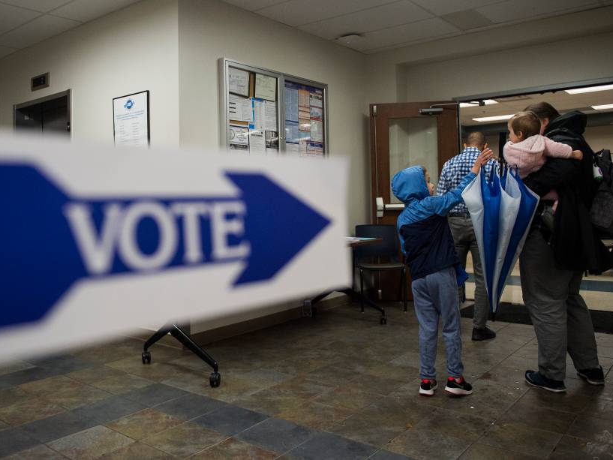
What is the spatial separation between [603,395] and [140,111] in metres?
2.95

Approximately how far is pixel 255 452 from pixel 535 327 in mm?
1293

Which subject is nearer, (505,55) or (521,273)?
(521,273)

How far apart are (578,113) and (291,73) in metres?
2.28

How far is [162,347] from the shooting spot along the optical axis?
10.7 ft

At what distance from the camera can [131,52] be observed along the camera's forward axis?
128 inches

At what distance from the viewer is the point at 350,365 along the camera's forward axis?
2.77 metres

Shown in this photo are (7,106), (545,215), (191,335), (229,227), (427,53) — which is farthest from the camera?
(427,53)

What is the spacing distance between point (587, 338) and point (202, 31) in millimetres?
2744

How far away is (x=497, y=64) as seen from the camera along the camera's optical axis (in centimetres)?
444

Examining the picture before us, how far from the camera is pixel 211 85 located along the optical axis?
331 centimetres

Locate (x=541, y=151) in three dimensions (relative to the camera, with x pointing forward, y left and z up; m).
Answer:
(2.01, -0.92, 0.30)

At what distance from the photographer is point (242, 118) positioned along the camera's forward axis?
3.49 metres

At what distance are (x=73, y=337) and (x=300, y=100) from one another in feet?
12.5

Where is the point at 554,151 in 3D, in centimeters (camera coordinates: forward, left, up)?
(201, -97, 30)

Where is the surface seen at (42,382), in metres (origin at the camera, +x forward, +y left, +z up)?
(2.61, 1.34, -0.77)

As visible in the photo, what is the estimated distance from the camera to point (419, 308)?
225 cm

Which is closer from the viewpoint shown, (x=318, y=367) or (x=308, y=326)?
(x=318, y=367)

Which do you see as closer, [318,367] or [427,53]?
[318,367]

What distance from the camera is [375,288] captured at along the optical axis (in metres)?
4.59

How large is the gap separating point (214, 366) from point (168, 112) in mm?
1568

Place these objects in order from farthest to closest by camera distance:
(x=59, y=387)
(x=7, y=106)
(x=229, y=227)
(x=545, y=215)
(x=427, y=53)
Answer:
(x=427, y=53), (x=7, y=106), (x=59, y=387), (x=545, y=215), (x=229, y=227)

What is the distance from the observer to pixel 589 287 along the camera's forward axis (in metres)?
5.18
